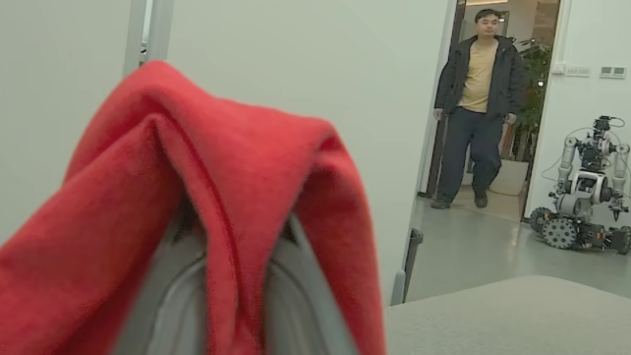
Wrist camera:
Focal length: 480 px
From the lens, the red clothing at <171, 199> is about 8.2 centimeters away.
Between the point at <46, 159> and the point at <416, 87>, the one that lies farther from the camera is the point at <416, 87>.
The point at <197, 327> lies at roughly 6.7 centimeters from the camera.
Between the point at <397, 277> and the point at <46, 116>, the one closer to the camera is the point at <46, 116>.
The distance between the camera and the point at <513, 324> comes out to 92.3 centimeters.
